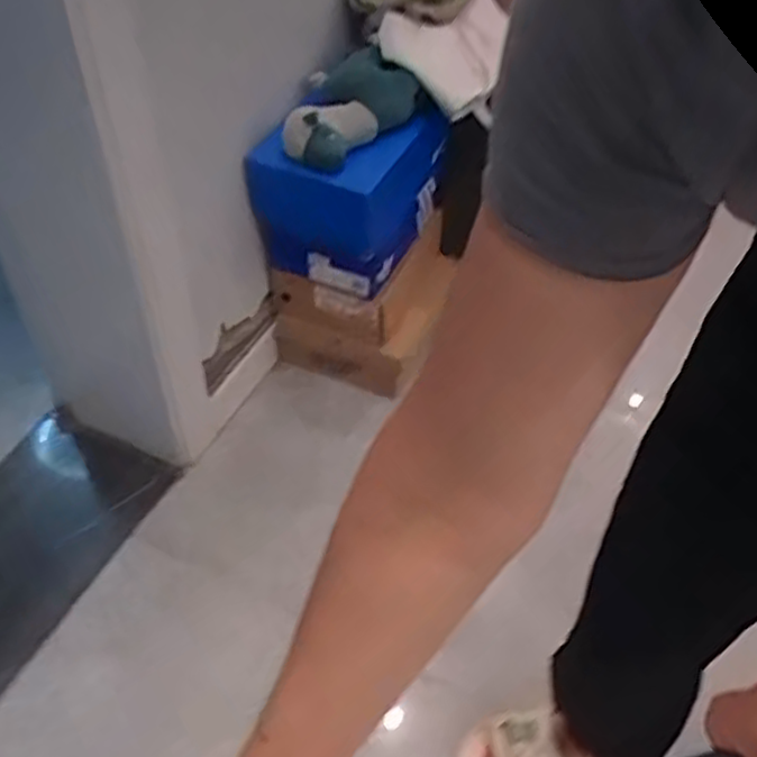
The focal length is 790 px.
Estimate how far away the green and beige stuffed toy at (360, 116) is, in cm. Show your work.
Edges: (284, 152), (404, 68)
Actual size ≈ 21.7 cm
Apparent size = √((404 − 284)² + (152 − 68)²) = 146 px
Depth = focal length × actual size ÷ apparent size = 790 × 21.7 ÷ 146 = 117.4 cm
